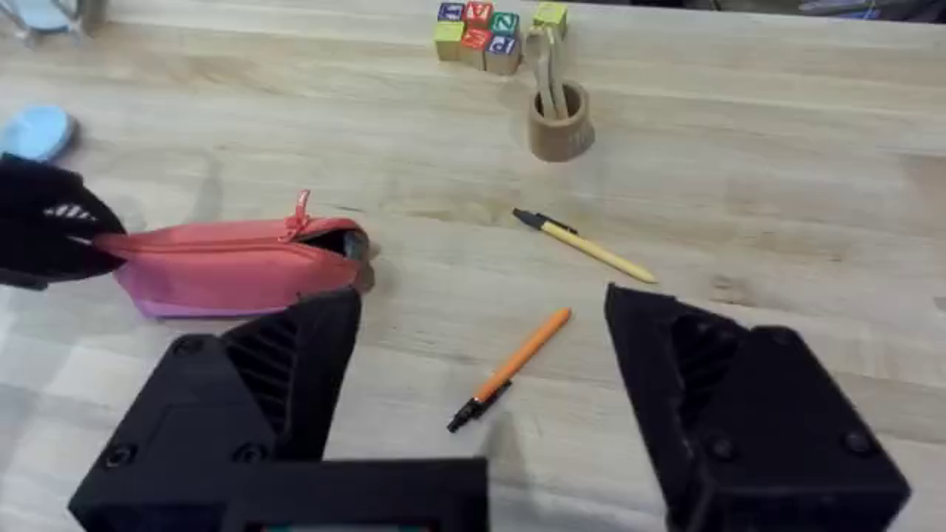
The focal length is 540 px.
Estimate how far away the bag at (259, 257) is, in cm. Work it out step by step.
True span ≈ 22.0 cm
Edges: (124, 288), (365, 234)
Span in pixels = sqrt((365 - 124)^2 + (288 - 234)^2) = 247 px
Depth = focal length * true span / span in pixels = 540 * 22.0 / 247 = 48.1 cm
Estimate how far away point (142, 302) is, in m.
0.496
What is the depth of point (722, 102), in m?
0.563
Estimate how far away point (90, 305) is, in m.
0.530
